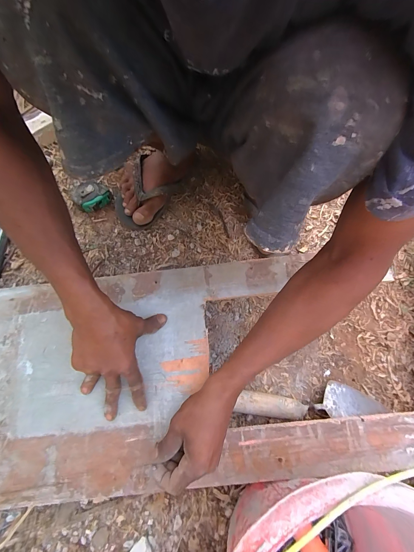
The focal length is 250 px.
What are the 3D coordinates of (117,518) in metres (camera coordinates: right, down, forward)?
(-0.128, 0.347, 0.361)

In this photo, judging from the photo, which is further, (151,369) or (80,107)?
(151,369)

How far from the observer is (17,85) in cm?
18.7

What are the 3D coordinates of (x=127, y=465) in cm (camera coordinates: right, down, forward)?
(-10.7, 25.6, 34.1)

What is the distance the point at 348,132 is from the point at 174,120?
0.176 m

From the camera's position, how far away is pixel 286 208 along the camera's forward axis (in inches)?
7.29

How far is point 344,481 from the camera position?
0.762 ft

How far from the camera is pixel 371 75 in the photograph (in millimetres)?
147

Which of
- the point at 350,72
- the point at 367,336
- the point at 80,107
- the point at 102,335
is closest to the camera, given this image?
the point at 350,72

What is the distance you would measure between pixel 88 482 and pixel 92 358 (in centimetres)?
18.1

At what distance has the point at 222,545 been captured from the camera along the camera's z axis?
0.359m

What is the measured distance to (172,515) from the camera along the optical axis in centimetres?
36.9

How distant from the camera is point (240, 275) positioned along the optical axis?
16.06 inches

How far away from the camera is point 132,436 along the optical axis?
0.348 metres

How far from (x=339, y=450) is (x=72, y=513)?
37.8 centimetres

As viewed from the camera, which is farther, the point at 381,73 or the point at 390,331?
the point at 390,331

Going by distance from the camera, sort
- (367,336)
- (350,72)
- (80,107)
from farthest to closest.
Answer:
(367,336) > (80,107) > (350,72)

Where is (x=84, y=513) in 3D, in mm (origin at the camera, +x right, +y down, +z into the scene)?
(-173, 337, 356)

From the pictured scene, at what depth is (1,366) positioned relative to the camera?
1.244ft

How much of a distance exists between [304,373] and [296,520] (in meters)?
0.255

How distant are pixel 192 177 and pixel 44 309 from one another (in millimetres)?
401

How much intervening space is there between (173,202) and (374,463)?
52.9cm

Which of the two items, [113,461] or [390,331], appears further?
[390,331]
